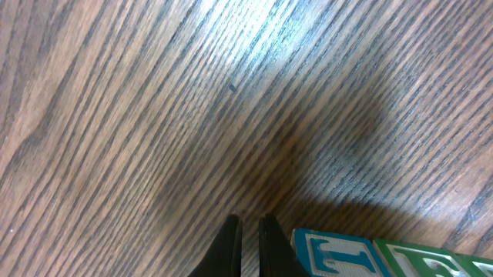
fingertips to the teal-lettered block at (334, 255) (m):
0.033
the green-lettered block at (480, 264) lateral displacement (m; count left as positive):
-0.084
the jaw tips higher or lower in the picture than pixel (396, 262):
higher
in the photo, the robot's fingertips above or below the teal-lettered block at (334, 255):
above
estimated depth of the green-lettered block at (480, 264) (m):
0.089
